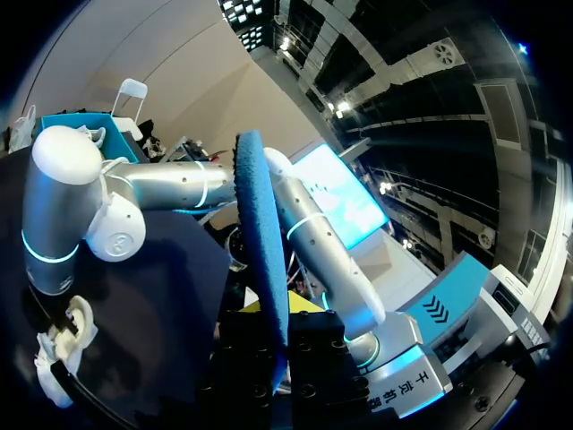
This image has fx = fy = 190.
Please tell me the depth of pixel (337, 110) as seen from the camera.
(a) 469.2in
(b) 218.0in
b
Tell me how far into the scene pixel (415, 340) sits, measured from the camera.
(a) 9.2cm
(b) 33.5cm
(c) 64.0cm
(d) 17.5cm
b
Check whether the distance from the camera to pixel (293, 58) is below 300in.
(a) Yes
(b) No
a
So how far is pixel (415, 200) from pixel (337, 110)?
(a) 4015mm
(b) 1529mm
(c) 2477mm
a
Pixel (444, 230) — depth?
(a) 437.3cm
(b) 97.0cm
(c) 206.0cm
a
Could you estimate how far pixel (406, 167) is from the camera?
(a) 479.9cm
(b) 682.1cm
a
